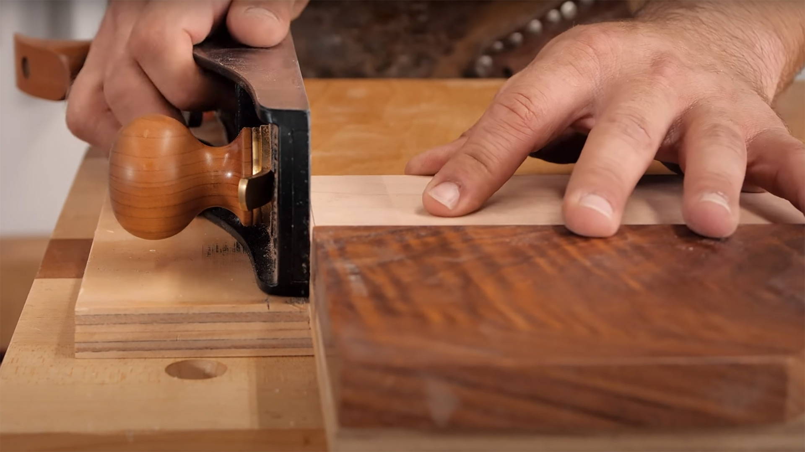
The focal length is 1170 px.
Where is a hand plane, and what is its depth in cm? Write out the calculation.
Pixel: (208, 172)
Edge pixels: (14, 37), (309, 215)
Size in the image = sqrt((309 - 14)^2 + (215 - 37)^2) = 345 px
Physical size ≈ 11.0 cm
Depth = focal length * physical size / size in the image = 1170 * 11.0 / 345 = 37.3 cm
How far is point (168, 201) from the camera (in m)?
0.37
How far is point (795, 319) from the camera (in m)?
0.32
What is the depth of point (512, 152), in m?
0.41
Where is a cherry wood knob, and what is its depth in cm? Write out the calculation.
Pixel: (173, 176)
Edge pixels: (109, 181), (250, 171)
Size in the image = sqrt((250 - 109)^2 + (181 - 171)^2) = 141 px
Physical size ≈ 4.5 cm
Depth = focal length * physical size / size in the image = 1170 * 4.5 / 141 = 37.3 cm
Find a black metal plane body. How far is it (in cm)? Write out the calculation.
Pixel: (290, 158)
Edge pixels: (251, 47), (290, 296)
Size in the image = sqrt((290 - 251)^2 + (296 - 47)^2) = 252 px
Physical size ≈ 8.0 cm
Depth = focal length * physical size / size in the image = 1170 * 8.0 / 252 = 37.1 cm
